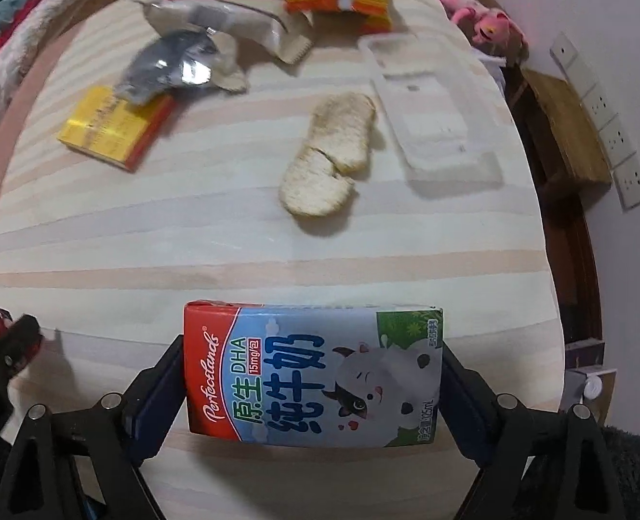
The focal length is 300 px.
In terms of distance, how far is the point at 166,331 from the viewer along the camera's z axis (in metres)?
0.129

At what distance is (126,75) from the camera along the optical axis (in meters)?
0.132

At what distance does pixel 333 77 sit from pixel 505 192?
0.390 feet

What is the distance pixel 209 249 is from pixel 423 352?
0.104m

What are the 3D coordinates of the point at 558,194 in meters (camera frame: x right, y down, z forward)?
(0.525, -0.140, 0.485)

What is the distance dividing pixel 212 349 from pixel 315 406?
3.7 cm

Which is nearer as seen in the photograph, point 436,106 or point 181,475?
point 181,475

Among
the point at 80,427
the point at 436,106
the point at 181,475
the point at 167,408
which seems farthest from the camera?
the point at 436,106

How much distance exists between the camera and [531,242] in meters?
0.128

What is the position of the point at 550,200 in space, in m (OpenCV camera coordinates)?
(0.524, -0.133, 0.518)

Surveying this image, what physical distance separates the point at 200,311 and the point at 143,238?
0.080 metres

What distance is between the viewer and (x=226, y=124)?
0.503ft

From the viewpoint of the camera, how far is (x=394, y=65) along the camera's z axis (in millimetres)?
156

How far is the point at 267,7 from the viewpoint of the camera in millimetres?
132

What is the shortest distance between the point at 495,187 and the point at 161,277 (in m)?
0.180

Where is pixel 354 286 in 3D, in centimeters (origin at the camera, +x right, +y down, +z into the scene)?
(1.5, 1.2, 12.9)

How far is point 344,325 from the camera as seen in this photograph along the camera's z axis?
8.7 centimetres

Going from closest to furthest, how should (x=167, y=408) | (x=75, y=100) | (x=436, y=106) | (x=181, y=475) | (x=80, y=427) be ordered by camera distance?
(x=80, y=427), (x=167, y=408), (x=181, y=475), (x=436, y=106), (x=75, y=100)

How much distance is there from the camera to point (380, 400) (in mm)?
83

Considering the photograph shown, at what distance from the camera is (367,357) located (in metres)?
0.085

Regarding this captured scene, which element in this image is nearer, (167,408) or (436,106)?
(167,408)

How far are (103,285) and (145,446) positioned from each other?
0.110m

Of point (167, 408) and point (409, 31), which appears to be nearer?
point (167, 408)
